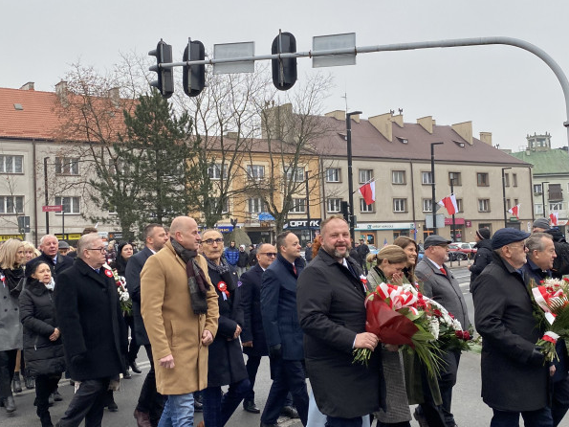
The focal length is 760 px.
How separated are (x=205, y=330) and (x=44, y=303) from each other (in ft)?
9.90

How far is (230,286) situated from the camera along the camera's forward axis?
24.1ft

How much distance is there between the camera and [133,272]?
9.41m

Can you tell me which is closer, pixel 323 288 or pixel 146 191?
pixel 323 288

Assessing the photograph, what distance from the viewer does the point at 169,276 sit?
5.73m

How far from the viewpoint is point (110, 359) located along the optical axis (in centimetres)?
685

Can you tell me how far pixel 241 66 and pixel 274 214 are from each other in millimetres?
32829

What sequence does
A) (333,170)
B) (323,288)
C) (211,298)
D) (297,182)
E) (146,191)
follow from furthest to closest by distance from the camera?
(333,170) → (297,182) → (146,191) → (211,298) → (323,288)

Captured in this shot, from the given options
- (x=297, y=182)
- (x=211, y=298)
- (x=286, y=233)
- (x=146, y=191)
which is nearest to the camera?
(x=211, y=298)

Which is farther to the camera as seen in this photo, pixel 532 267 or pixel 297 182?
pixel 297 182

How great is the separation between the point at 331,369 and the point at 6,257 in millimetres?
5465

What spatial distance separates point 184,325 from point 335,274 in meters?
1.39

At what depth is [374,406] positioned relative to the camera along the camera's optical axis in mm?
4954

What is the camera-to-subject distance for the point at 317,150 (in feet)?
211

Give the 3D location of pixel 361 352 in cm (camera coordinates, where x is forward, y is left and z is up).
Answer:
(485, -50, -89)

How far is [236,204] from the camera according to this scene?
181ft

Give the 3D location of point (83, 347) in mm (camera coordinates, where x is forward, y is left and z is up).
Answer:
(6744, 1774, -1178)

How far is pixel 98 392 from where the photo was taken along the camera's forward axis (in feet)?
22.4

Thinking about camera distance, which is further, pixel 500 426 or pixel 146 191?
pixel 146 191

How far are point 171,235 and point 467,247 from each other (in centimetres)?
5220

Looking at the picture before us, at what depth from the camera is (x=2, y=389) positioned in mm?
8832

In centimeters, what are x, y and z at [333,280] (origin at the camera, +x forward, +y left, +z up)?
(503, -33, -44)

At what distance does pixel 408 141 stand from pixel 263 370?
65455 millimetres
